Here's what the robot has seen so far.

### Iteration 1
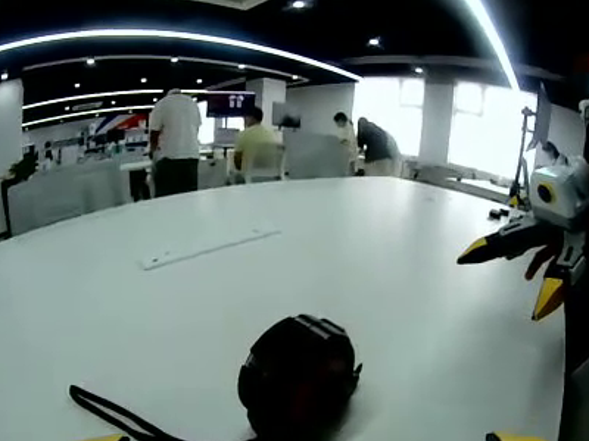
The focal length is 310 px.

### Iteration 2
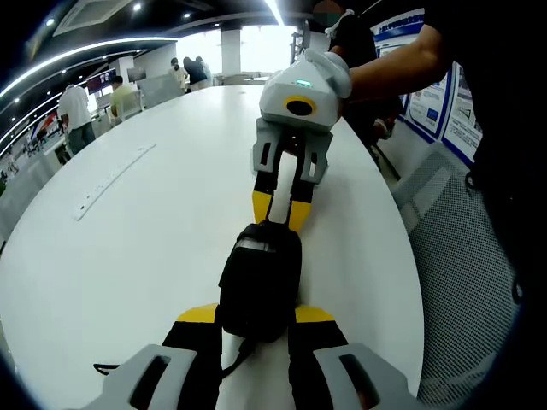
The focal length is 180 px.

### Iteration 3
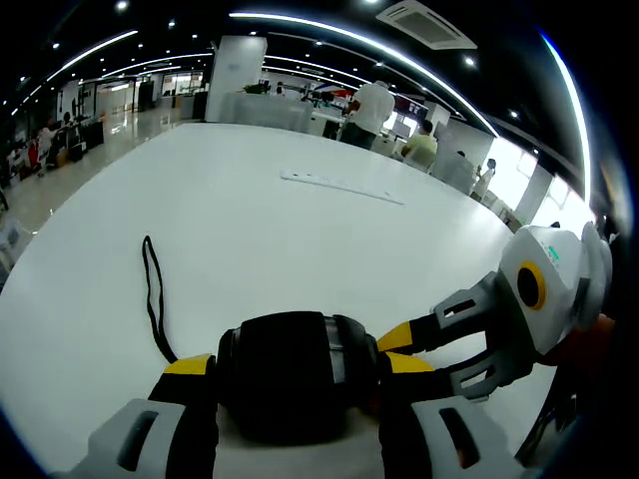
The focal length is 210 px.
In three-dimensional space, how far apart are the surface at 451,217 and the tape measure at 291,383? approximately 57 centimeters
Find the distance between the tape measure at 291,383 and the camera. approximately 6 centimeters
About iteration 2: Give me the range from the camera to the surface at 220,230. approximately 22 centimeters
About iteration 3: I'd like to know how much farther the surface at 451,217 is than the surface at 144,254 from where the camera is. approximately 29 centimeters
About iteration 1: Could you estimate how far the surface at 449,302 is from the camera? approximately 38 centimeters
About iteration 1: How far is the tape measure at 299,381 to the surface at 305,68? approximately 676 centimeters
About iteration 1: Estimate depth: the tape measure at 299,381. approximately 17 centimeters
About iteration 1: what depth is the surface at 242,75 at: approximately 654 centimeters
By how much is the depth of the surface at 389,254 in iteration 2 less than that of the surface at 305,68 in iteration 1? 586 centimeters
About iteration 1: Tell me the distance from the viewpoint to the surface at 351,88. approximately 619 centimeters
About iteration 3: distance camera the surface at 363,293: approximately 21 centimeters
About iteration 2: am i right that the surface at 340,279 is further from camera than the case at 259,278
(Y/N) Y
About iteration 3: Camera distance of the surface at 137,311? approximately 13 centimeters
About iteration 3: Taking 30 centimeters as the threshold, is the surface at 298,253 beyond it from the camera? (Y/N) N
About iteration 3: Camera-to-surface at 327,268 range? approximately 23 centimeters
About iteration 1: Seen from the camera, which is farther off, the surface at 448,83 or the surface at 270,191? the surface at 448,83
